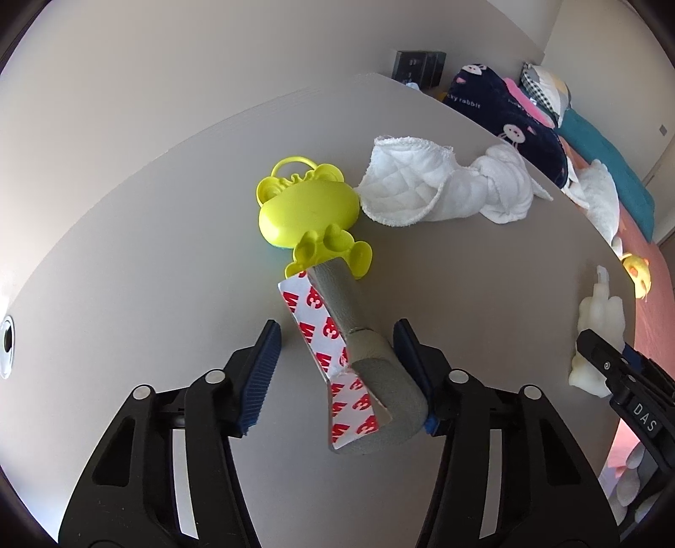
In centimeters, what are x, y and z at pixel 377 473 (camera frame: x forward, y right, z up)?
(9.5, 1.9, -9.8)

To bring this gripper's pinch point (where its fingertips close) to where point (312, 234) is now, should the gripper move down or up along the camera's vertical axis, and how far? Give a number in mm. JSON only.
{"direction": "up", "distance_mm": 52}

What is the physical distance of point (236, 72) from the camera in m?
0.182

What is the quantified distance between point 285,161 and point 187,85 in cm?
13.8

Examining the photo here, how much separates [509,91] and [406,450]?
23.84 inches

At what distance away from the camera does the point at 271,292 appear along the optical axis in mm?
135

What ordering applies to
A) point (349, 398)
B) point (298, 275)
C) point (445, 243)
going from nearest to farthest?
point (349, 398)
point (298, 275)
point (445, 243)

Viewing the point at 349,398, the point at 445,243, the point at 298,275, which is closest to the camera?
the point at 349,398

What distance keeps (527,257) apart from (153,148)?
1.089ft

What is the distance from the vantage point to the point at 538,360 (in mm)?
127

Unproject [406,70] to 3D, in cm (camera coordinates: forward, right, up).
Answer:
(33.7, 11.4, 33.6)

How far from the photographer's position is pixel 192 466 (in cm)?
3.9

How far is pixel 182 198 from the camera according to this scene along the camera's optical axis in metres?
0.160

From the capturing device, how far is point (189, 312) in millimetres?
124

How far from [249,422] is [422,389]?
0.187ft

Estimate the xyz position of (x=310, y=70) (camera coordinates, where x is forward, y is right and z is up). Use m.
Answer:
(0.239, -0.033, 0.231)

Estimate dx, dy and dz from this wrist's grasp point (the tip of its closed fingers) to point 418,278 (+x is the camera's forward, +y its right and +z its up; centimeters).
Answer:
(1.6, 4.7, 2.9)

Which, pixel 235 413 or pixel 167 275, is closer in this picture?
pixel 235 413

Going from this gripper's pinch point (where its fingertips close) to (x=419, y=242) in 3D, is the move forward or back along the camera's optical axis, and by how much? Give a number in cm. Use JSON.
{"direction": "forward", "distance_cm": 2.8}

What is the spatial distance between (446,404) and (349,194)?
0.109 meters

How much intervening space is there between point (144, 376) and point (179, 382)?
0.024m

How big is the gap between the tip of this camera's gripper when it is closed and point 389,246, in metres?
0.062

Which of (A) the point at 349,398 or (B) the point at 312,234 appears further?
(B) the point at 312,234

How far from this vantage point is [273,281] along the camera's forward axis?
0.138m

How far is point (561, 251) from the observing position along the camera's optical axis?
174 millimetres

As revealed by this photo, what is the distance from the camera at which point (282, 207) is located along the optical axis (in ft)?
0.405

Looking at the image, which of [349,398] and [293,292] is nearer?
[349,398]
